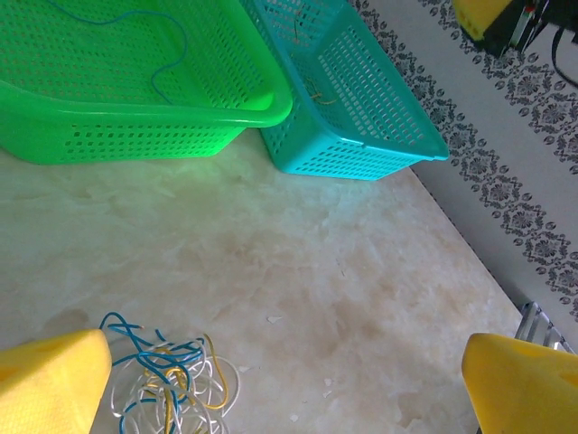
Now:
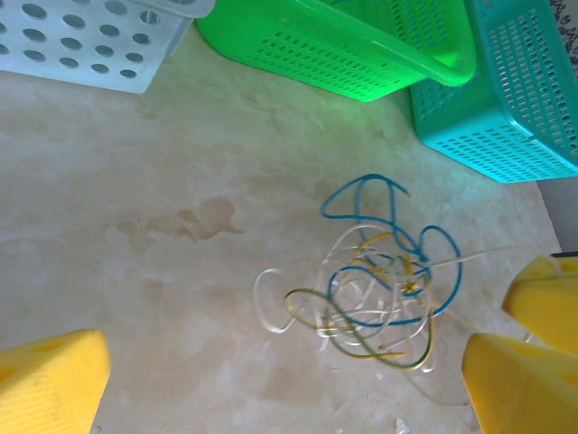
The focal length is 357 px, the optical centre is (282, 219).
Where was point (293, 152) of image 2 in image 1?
[143, 232]
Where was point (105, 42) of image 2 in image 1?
out of view
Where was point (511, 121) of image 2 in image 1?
[339, 138]
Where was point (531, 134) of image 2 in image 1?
[361, 143]
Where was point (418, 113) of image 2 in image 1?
[271, 147]
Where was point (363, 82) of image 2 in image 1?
[195, 144]
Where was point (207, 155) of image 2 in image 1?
[41, 271]
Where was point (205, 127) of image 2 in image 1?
[33, 243]
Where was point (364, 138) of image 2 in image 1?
[221, 190]
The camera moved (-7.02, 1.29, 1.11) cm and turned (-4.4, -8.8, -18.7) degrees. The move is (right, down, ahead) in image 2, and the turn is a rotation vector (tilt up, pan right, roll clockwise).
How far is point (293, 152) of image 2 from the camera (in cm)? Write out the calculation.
In image 1: (143, 232)
Lens distortion: small
Without the rotation = (143, 232) rotated by (4.4, 8.8, 18.7) degrees = (209, 170)
Disparity in x = 209 - 293 = -84 px
Pixels from centre = 209 - 282 = -73 px
Depth = (focal length · move right - pixels from centre · move ahead) / disparity = (357 · (-7.02) - (-73) · 1.11) / (-84) = (-2506.14 - (-81.03)) / (-84) = -2425.11 / (-84) = 28.9 cm
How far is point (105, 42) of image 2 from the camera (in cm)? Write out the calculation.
In image 1: out of view, so can't triangulate
Estimated depth ≈ 17.5 cm
